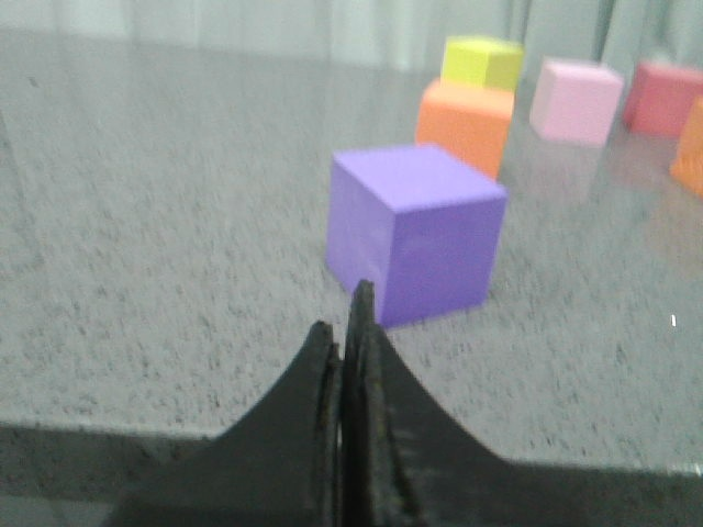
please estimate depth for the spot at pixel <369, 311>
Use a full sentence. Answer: From the lens, the spot at pixel <369, 311> is about 11.5 cm away.
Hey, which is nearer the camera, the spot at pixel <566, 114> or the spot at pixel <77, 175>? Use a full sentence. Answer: Depth-wise, of the spot at pixel <566, 114> and the spot at pixel <77, 175>, the nearer is the spot at pixel <77, 175>.
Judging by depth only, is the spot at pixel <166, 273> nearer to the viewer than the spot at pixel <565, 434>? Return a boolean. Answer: False
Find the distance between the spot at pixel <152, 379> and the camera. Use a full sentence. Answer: The camera is separated from the spot at pixel <152, 379> by 20.2 cm.
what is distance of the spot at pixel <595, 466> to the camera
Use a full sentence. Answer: The estimated depth of the spot at pixel <595, 466> from the camera is 18.8 cm.
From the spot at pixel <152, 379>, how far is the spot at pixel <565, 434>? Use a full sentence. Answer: Measured point to point, the spot at pixel <152, 379> and the spot at pixel <565, 434> are 15.3 cm apart.
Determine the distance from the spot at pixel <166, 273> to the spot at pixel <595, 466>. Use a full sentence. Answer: The 3D distance between the spot at pixel <166, 273> and the spot at pixel <595, 466> comes to 19.9 cm.
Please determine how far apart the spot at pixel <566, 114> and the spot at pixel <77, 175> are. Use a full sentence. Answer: A string stretched from the spot at pixel <566, 114> to the spot at pixel <77, 175> would measure 41.5 cm.
